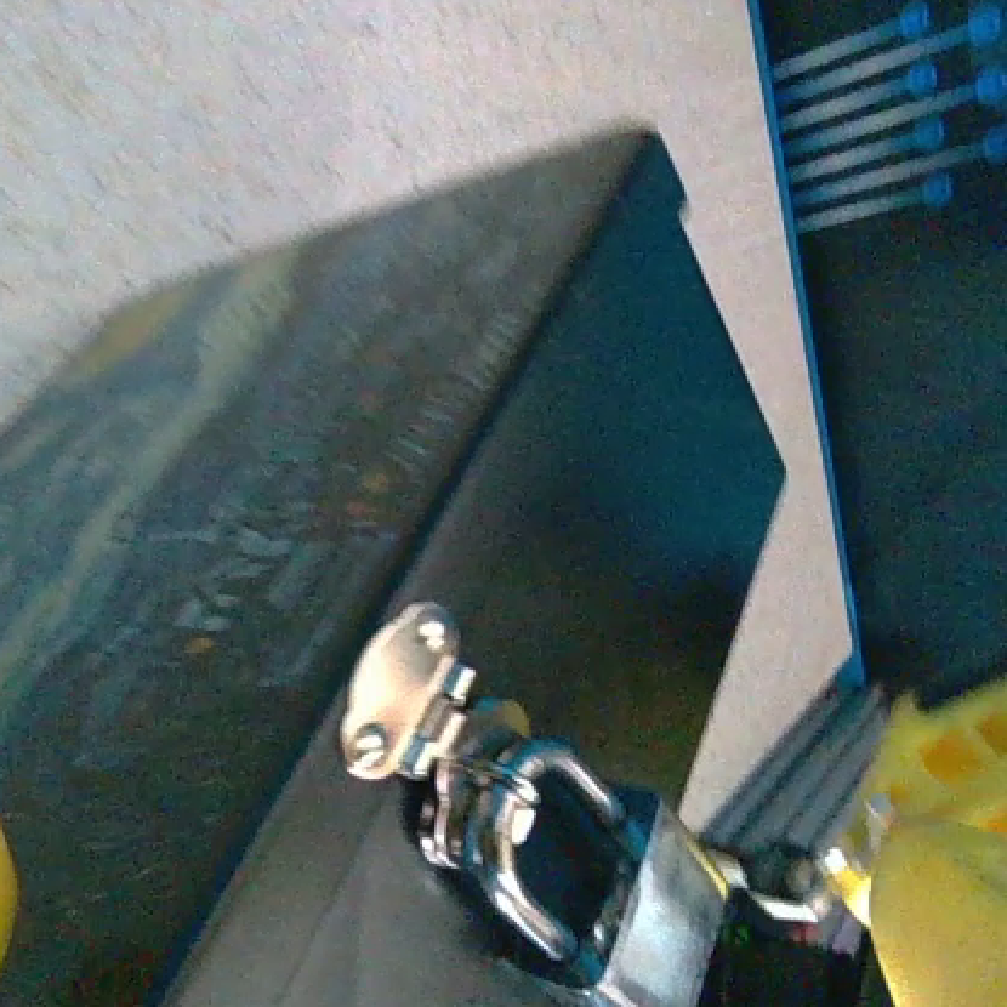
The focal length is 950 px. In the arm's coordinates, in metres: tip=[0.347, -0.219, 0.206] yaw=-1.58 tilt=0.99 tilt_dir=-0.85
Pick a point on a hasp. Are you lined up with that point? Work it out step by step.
Hasp: at (406, 690)
Going straight down, the gripper lands at: (296, 836)
Gap right in the image ≈ 0.016 m
Gap up in the image ≈ 0.016 m
Image right, in the arm's axes = (cos(yaw), sin(yaw)) = (cos(-1.58), sin(-1.58)) = (-0.009, -1.000)
Image up, in the arm's axes = (-sin(yaw), cos(yaw)) = (1.000, -0.009)
Move = gap right * image right + gap up * image up = 0.016 * (-0.009, -1.000) + 0.016 * (1.000, -0.009) = (0.016, -0.016) m
Target = tip + move = (0.347, -0.219) + (0.016, -0.016) = (0.363, -0.235) m
Length of the move = sqrt(0.016^2 + (-0.016)^2) = 0.023 m
Lined up (within 0.02 m)? 0.023 >= 0.02, so no
